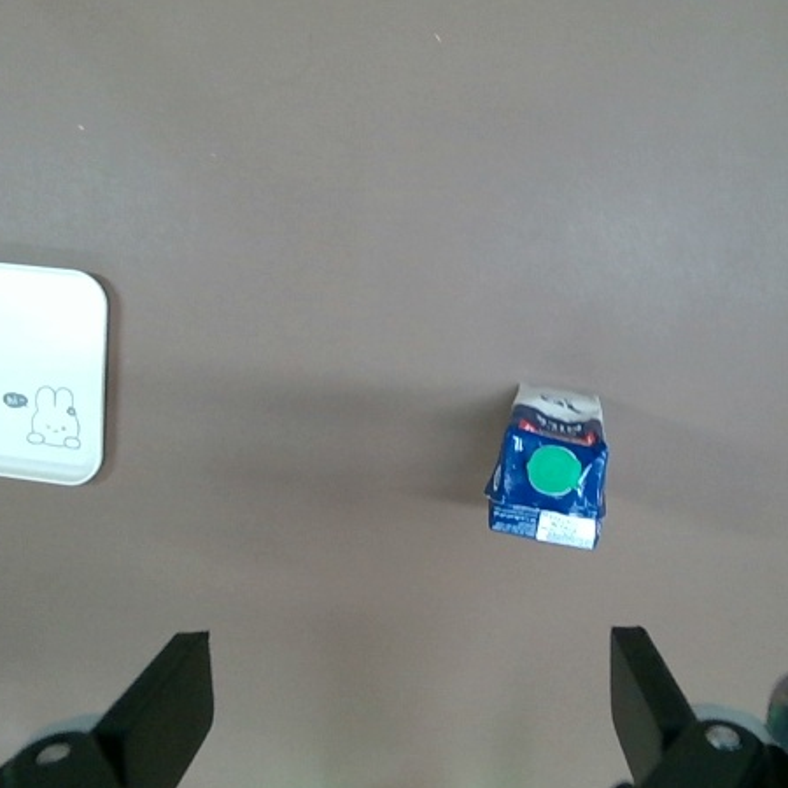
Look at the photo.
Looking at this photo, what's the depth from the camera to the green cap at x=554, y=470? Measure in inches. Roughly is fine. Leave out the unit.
18
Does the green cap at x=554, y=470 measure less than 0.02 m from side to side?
no
